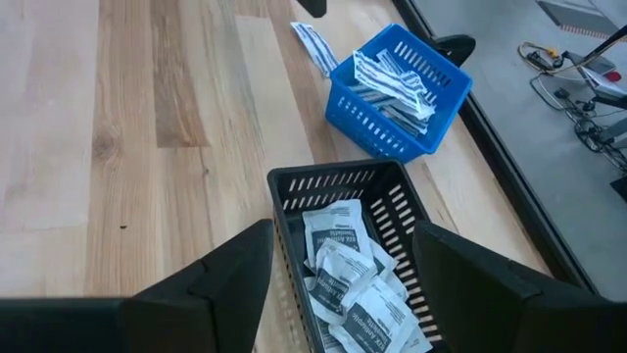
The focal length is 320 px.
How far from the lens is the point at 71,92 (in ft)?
0.812

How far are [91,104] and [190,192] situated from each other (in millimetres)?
108

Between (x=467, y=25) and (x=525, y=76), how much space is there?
647mm

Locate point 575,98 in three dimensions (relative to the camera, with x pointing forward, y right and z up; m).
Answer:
(2.709, 2.257, 0.681)

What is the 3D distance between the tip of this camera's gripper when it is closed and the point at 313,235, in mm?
135

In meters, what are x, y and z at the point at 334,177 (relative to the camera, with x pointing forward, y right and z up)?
(0.239, 0.016, 0.000)

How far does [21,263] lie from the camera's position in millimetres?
183

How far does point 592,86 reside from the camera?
9.079 ft

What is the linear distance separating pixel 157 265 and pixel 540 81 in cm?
329.7

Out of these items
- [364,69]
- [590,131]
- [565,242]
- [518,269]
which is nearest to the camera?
[518,269]

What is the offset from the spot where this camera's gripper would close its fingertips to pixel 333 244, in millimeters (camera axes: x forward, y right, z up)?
(128, 5, -31)

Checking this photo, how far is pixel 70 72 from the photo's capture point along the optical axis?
0.257 m

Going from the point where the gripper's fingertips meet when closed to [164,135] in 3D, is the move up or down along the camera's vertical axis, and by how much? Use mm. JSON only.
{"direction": "up", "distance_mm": 52}

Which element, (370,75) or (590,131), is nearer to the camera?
(370,75)

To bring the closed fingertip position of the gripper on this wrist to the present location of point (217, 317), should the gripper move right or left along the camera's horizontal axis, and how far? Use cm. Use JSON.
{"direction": "left", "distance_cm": 2.9}

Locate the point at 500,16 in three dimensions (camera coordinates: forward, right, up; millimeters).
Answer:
(3083, 1830, 1581)

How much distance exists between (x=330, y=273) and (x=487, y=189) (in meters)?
0.232

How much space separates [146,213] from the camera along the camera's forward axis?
0.221 meters

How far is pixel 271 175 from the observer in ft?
0.677

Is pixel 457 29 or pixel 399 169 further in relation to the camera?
pixel 457 29

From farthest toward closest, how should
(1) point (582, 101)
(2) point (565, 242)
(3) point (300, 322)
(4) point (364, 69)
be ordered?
(1) point (582, 101)
(2) point (565, 242)
(4) point (364, 69)
(3) point (300, 322)

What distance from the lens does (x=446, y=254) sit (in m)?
0.083

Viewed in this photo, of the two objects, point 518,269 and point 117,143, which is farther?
point 117,143

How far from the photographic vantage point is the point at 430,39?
44.4 centimetres

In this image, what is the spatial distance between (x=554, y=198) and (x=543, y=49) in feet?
6.071

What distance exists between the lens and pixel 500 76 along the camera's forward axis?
8.066 feet

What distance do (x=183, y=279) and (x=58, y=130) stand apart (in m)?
0.235
